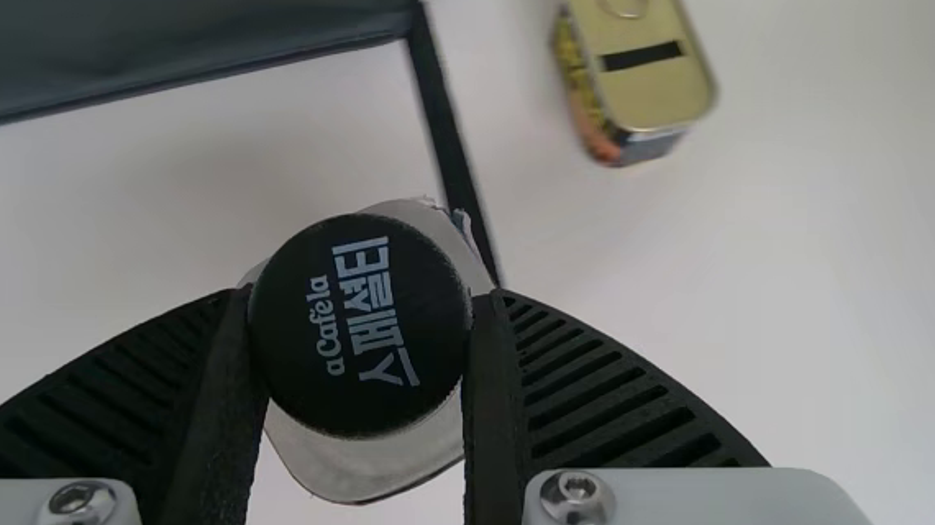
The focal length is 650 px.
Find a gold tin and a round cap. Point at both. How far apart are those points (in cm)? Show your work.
Gold tin: at (633, 68), depth ~ 31.0 cm
Round cap: at (361, 312), depth ~ 10.7 cm
Offset in the image plane ~ 15.4 cm
Depth offset = 31.0 - 10.7 = 20.3 cm
Total distance = sqrt(offset in the image plane**2 + depth offset**2) = sqrt(15.4**2 + 20.3**2) = 25.5 cm
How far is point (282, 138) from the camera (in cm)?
35.5
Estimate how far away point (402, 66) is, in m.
0.36
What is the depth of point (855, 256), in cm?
32.9
